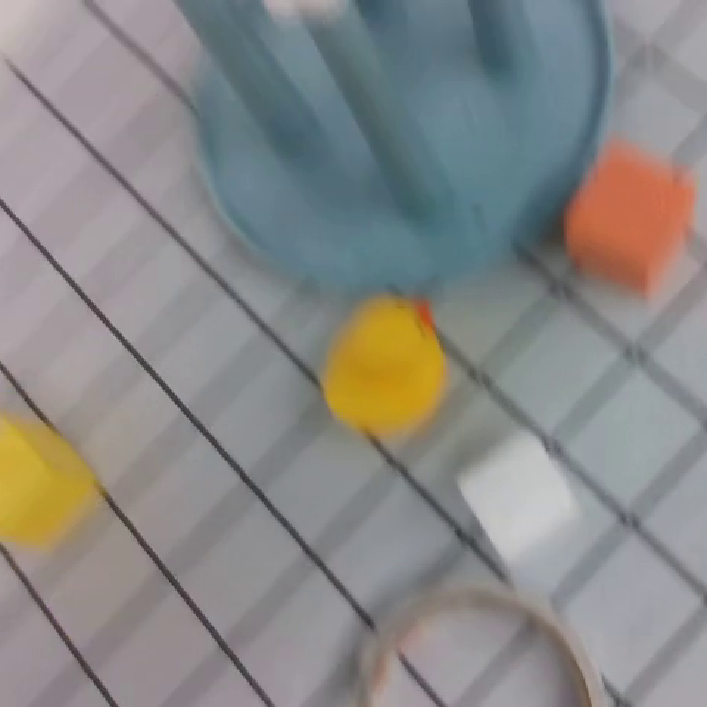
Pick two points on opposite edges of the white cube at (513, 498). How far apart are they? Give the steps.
Actual span ≈ 3.5 cm
Opposite edges: (479, 522), (560, 468)
Span in the image = √((560 - 479)² + (522 - 468)²) = 97 px
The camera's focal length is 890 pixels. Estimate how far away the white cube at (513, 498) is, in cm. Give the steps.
Depth = focal length × actual span / span in the image = 890 × 3.5 / 97 = 32.1 cm
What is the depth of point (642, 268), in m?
0.342
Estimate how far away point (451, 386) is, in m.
0.370
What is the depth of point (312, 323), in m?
0.390
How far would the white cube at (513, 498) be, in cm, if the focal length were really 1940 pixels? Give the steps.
Depth = focal length × actual span / span in the image = 1940 × 3.5 / 97 = 70.0 cm
